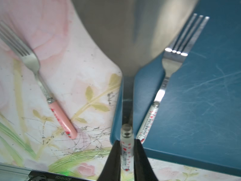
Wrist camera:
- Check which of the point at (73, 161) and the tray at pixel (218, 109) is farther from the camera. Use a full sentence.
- Of the point at (73, 161) and the tray at pixel (218, 109), the more remote from the camera is the point at (73, 161).
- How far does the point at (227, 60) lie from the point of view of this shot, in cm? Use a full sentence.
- The distance from the camera to the point at (227, 60) is 10.0 centimeters.
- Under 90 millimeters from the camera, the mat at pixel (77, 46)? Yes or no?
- No
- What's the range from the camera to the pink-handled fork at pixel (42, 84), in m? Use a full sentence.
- Seen from the camera, the pink-handled fork at pixel (42, 84) lies at a depth of 0.157 meters.
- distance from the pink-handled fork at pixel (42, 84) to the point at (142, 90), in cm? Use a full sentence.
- The Euclidean distance from the pink-handled fork at pixel (42, 84) to the point at (142, 90) measures 14.6 centimeters.
